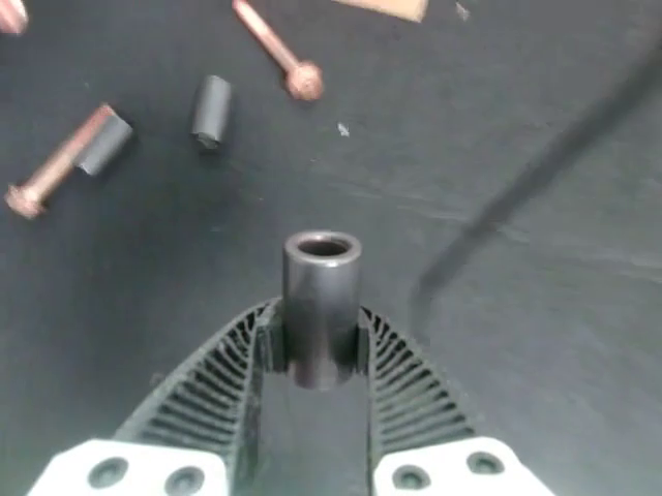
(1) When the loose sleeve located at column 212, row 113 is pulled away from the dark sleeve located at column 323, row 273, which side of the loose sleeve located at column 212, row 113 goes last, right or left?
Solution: right
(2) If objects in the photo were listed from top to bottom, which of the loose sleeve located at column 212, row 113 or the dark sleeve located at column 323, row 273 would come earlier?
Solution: the loose sleeve
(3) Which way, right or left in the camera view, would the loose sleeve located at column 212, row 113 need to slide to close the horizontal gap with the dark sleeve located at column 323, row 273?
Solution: right
